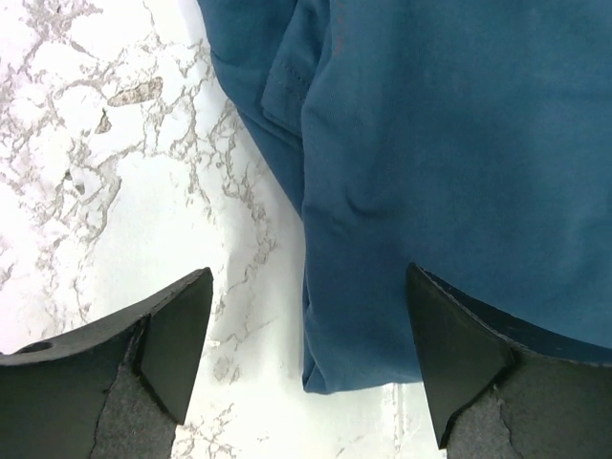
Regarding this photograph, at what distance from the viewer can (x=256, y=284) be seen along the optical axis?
0.572ft

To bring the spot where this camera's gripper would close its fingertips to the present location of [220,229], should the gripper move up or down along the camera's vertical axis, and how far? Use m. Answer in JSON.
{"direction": "up", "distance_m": 0.019}

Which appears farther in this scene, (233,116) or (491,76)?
(233,116)

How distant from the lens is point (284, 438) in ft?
0.58

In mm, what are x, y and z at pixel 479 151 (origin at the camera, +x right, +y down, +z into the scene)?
(65, -31, 143)

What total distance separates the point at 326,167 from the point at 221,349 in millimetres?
98

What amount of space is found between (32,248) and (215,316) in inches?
3.59

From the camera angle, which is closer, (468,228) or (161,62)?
(468,228)

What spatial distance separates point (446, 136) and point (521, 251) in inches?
2.13

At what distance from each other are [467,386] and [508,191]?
84 mm

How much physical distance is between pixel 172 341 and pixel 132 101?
11.8 cm

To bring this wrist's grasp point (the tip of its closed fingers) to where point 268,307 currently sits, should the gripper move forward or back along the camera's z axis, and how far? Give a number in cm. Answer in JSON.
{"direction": "forward", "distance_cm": 2.6}

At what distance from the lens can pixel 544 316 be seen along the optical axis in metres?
0.15

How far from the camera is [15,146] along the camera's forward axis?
0.17 m

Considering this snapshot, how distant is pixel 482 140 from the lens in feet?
0.47

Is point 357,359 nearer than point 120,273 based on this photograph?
Yes

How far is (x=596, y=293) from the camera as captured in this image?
14.6cm

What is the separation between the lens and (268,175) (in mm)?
172

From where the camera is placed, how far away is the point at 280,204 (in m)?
0.17

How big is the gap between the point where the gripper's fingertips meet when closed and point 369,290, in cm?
2.6

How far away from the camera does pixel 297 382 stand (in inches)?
6.97

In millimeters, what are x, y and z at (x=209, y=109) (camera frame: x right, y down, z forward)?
(-46, -55, 170)

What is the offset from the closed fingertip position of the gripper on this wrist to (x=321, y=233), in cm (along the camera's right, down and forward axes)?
(0.6, -1.7, 0.3)

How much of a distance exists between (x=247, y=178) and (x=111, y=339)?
0.345 feet

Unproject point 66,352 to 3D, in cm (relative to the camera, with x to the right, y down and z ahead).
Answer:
(-4.6, 2.3, 6.9)
